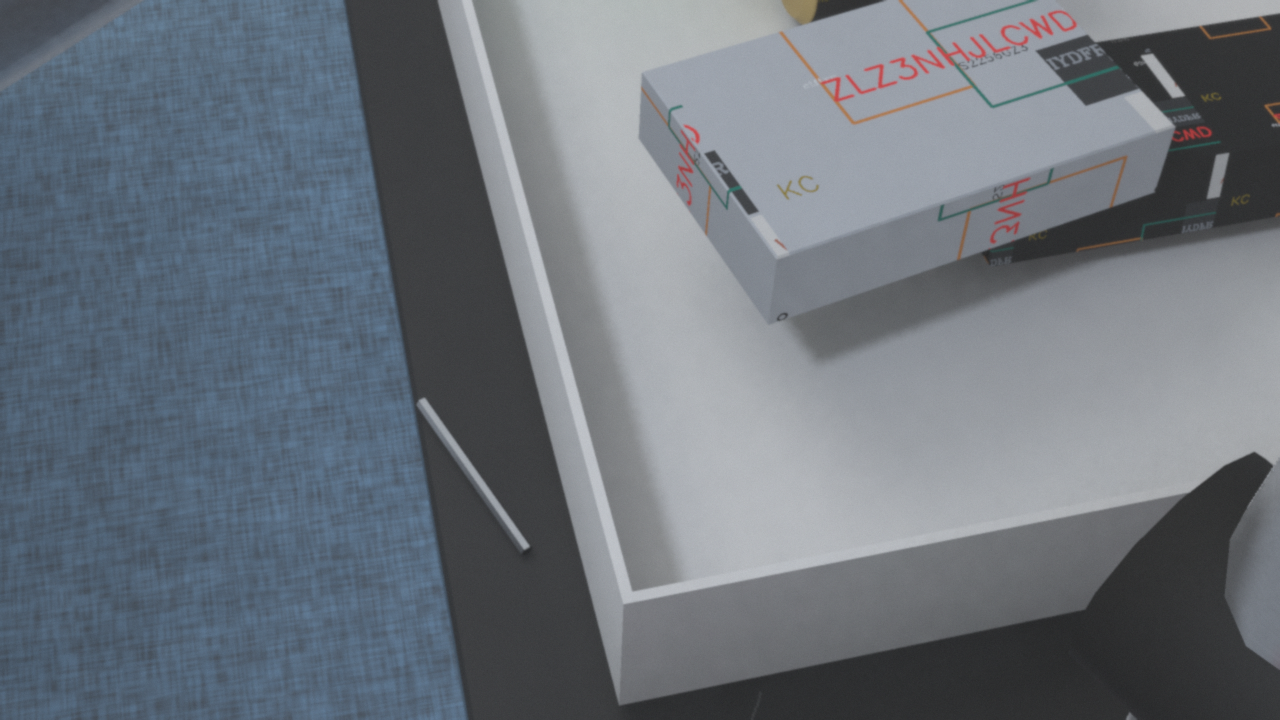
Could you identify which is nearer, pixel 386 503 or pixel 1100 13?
pixel 1100 13

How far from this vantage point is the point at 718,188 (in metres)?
0.754

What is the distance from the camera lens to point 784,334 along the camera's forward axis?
2.722 ft

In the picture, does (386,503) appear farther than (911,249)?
Yes

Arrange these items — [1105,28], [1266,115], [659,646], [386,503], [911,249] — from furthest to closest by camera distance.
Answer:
1. [386,503]
2. [1105,28]
3. [1266,115]
4. [911,249]
5. [659,646]

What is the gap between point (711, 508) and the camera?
2.554 feet

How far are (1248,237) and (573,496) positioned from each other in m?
0.327

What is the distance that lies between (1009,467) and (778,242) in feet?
0.472

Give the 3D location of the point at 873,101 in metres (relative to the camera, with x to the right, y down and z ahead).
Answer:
(0.091, -0.101, 0.781)

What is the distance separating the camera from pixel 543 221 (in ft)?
2.829

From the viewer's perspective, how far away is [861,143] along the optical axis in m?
0.765

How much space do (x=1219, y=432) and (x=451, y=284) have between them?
322mm

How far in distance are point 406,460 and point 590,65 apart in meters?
0.878

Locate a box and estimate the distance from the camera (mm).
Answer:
[896,142], 766 mm

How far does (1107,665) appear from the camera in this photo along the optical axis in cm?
52.9

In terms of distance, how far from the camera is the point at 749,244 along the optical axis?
74.3 centimetres

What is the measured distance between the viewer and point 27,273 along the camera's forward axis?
6.099ft

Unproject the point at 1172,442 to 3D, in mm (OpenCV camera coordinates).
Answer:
(214, 33, 803)
